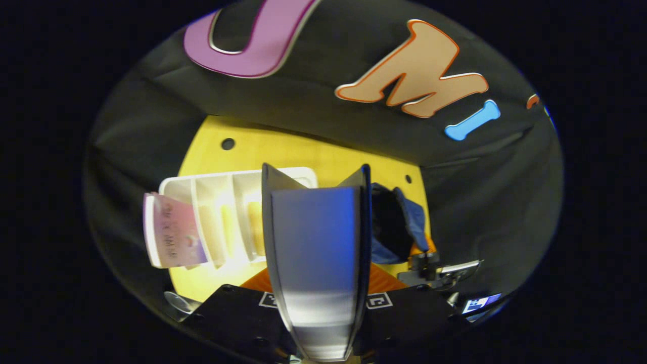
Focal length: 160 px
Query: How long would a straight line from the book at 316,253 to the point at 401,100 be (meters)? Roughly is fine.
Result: 0.37m
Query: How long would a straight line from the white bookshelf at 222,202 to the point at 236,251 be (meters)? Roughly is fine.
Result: 0.17m
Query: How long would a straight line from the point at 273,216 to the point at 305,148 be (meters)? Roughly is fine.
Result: 0.54m
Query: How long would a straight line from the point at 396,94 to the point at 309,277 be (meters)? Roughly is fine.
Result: 0.37m
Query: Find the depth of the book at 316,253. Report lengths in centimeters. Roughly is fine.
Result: 6cm
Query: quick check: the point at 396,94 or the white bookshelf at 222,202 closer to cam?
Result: The point at 396,94
